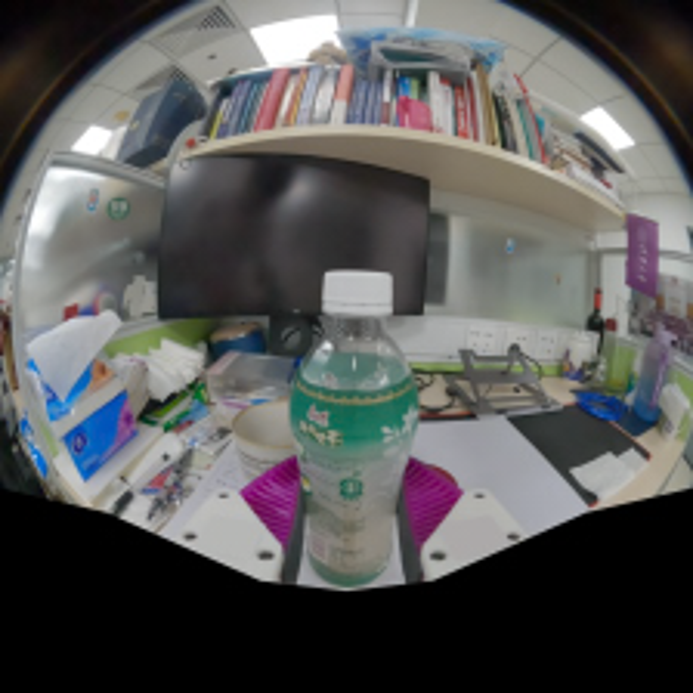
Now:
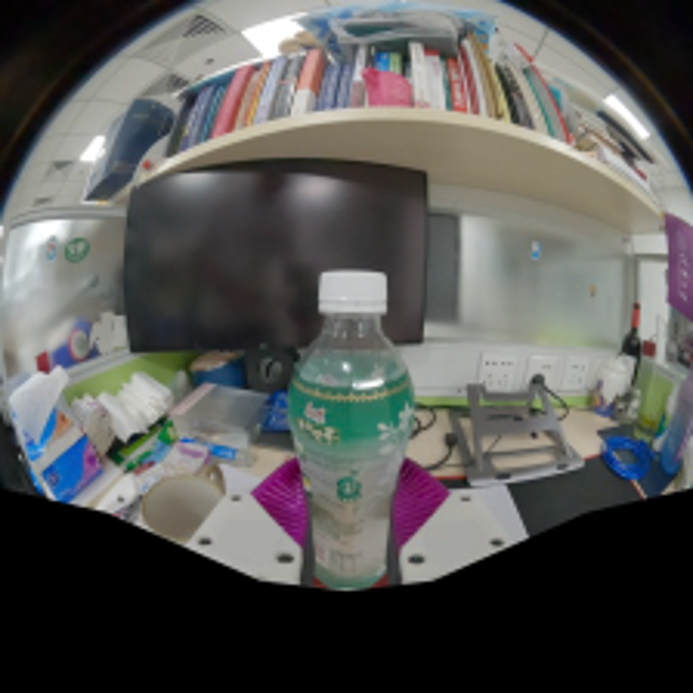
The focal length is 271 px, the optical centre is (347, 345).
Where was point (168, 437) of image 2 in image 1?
[203, 398]
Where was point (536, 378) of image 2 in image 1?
[513, 347]
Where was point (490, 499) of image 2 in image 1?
[496, 425]
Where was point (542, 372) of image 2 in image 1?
[518, 342]
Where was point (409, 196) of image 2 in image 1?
[415, 199]
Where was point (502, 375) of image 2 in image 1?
[485, 345]
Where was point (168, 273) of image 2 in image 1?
[209, 243]
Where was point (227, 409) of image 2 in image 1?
[262, 368]
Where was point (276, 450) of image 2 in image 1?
hidden
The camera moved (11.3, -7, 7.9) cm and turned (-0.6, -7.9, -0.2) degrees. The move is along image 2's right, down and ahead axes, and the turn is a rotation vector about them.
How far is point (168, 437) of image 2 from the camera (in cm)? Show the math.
Match in image 1: (203, 398)
Lens distortion: too large to triangulate
Depth by eye ≈ 36.5 cm
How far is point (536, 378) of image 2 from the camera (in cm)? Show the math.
Match in image 1: (513, 347)
Lens distortion: too large to triangulate
Depth by eye ≈ 47.1 cm
